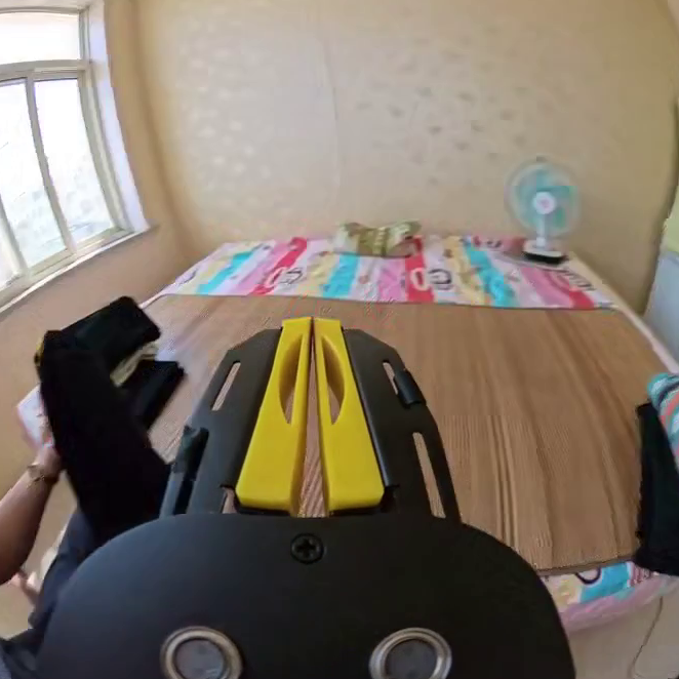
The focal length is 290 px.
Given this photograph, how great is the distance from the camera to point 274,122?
1.79m

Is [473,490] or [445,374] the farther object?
[445,374]

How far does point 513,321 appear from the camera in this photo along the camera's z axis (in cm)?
125.0

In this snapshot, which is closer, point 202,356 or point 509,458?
point 509,458

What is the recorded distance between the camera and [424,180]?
1887mm

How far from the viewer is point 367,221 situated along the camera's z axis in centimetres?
217.5

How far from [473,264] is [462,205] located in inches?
21.51

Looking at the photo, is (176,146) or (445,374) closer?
(445,374)

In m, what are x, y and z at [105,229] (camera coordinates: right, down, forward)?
(-2.159, -1.031, 2.000)

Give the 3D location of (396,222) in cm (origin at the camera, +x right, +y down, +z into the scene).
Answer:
(45.9, -90.4, 213.3)

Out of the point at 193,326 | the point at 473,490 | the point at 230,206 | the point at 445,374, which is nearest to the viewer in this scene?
the point at 473,490

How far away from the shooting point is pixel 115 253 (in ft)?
6.43

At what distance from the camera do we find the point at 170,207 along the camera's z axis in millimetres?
2430

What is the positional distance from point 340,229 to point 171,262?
5.834 feet

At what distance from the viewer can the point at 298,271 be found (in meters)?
1.88

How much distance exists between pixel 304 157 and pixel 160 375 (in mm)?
1847

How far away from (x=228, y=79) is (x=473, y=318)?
242.3 centimetres

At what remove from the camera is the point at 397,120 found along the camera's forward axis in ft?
5.42

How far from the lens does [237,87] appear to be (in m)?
1.62

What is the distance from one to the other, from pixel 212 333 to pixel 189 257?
6.164ft

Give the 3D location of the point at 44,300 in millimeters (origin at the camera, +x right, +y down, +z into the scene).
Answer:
(-2168, -279, 1408)

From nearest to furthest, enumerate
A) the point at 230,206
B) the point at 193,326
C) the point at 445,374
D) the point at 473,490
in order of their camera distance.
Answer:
the point at 473,490 < the point at 445,374 < the point at 193,326 < the point at 230,206

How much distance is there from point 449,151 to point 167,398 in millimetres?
2254
